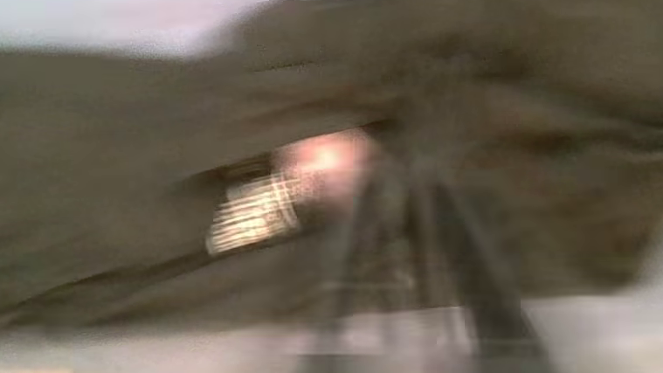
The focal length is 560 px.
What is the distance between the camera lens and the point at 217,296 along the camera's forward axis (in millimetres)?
369

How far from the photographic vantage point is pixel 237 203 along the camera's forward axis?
1.170 ft

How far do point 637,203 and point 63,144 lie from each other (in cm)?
36.8

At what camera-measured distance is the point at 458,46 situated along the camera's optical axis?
28.9 cm

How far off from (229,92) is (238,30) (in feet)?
0.142

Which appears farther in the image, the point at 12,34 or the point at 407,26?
the point at 12,34

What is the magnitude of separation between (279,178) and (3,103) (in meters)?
0.231

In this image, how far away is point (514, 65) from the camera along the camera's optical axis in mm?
287

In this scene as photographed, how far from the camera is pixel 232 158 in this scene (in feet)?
1.152

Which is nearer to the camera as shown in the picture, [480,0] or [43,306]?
[480,0]

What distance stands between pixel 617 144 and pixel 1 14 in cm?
43.2

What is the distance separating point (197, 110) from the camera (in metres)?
0.366

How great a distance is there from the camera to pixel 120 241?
0.384 meters

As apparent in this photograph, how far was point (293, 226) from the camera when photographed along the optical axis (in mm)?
338

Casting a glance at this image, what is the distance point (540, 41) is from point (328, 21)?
0.119 meters

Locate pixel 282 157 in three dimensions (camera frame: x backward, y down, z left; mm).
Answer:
(-337, -17, 28)

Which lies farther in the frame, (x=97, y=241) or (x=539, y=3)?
(x=97, y=241)

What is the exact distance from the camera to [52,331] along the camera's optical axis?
411 mm

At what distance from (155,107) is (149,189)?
5.5cm

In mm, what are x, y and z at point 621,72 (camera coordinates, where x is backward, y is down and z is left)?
(-278, -57, -146)

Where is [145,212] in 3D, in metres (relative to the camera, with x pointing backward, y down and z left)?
(-0.381, 0.018, 0.122)
